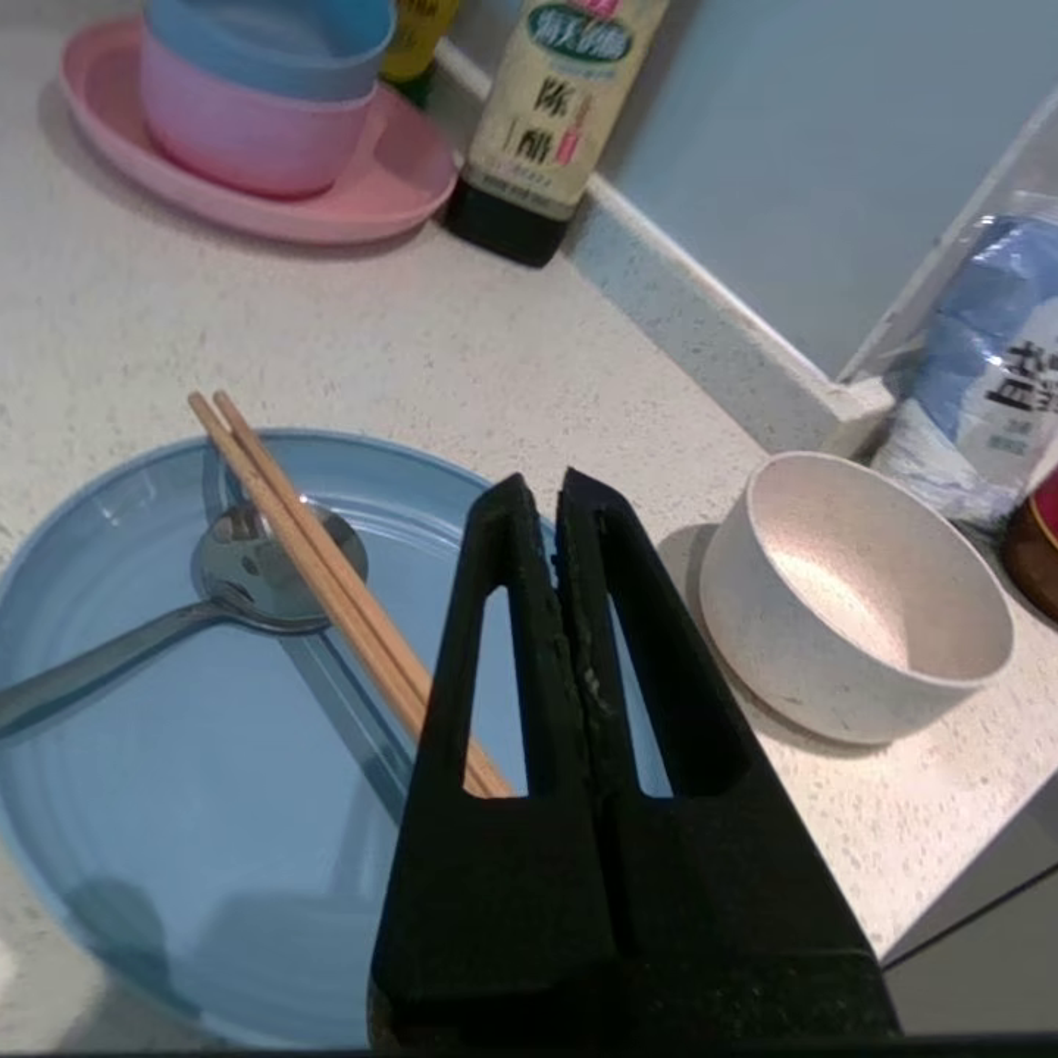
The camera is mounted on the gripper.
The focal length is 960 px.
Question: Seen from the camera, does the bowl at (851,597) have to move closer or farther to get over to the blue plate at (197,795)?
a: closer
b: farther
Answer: a

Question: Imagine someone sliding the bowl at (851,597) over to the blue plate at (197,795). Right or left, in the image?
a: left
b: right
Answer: a

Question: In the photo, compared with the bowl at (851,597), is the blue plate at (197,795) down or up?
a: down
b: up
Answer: a

